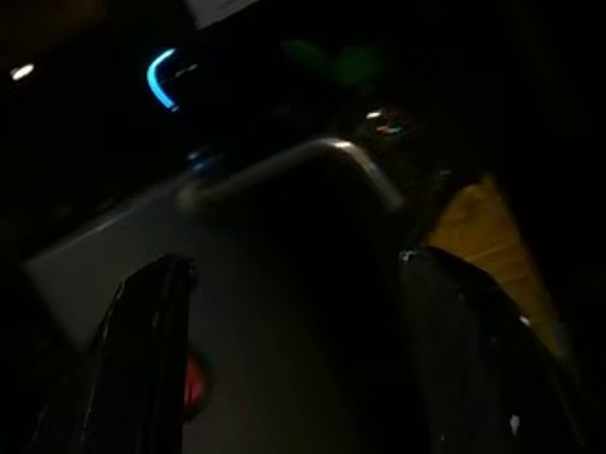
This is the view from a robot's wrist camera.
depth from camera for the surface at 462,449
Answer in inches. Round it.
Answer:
4
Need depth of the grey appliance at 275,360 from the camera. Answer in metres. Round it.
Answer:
0.39
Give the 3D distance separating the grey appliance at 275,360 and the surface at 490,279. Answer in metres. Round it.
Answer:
0.30
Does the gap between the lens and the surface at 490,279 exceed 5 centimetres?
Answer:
Yes
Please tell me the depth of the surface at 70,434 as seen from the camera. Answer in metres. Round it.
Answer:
0.07
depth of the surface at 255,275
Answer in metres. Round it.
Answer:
0.39
